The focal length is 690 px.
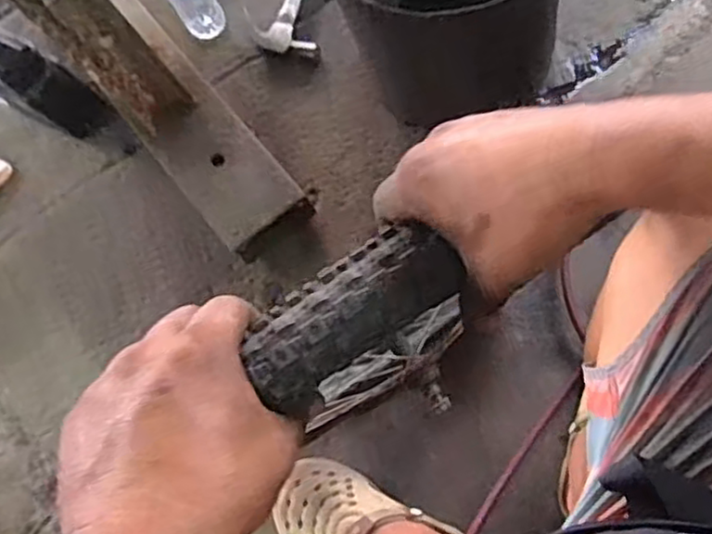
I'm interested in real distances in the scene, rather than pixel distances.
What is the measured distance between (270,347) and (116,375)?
0.221 ft

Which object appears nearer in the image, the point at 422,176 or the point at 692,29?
the point at 422,176

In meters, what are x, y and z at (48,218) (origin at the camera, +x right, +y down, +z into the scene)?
(-0.433, -0.070, 1.170)

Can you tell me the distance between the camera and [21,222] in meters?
1.182

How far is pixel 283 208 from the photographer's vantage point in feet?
3.343

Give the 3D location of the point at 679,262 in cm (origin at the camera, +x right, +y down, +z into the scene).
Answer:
(26.3, -0.4, 51.6)

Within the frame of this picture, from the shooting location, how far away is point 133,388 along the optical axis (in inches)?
13.32

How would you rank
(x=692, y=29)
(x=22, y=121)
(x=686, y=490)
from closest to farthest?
(x=686, y=490), (x=692, y=29), (x=22, y=121)

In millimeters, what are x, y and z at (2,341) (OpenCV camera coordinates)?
(-474, 108, 1120)

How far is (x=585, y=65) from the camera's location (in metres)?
1.054

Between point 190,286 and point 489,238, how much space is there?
816 millimetres

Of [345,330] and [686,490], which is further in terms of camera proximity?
[686,490]

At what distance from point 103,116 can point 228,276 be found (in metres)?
0.322

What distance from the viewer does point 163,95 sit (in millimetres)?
1024

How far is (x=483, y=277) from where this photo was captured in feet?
1.173

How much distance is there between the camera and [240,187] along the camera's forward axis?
1029 mm

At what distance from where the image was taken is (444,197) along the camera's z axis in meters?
0.338

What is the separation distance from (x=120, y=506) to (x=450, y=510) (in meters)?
0.709

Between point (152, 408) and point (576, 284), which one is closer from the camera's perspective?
point (152, 408)

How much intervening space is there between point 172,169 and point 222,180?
75mm

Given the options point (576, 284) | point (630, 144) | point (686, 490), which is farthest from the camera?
point (576, 284)

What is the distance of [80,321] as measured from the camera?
110.9 centimetres

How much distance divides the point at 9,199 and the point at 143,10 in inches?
13.87
